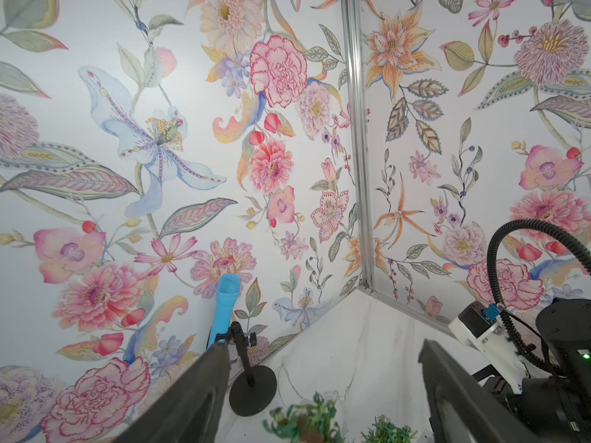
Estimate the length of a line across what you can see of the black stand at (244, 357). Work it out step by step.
True size ≈ 20.2 cm
Opposite edges: (236, 321), (258, 412)
Size in the image = √((258 − 236)² + (412 − 321)²) = 94 px
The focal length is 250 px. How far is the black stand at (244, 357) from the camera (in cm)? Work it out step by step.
Distance = focal length × true size / size in the image = 250 × 20.2 / 94 = 53.7 cm
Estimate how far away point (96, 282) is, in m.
0.432
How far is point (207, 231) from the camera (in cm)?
54.3
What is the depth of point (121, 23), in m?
0.402
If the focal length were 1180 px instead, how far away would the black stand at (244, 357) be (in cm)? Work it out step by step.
Distance = focal length × true size / size in the image = 1180 × 20.2 / 94 = 253.6 cm
